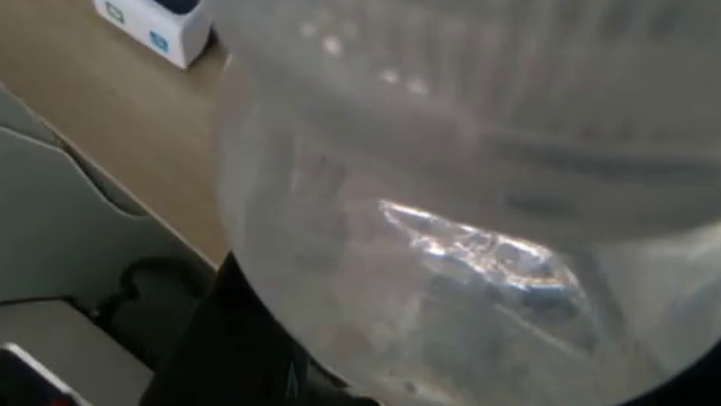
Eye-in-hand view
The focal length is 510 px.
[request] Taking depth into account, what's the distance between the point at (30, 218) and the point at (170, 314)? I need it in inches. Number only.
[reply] 13.8
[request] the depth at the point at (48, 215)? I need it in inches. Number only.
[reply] 42.8
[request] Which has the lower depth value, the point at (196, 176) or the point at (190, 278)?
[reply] point at (196, 176)
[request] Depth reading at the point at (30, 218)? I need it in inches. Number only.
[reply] 42.4
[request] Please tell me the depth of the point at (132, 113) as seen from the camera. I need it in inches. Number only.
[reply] 17.3
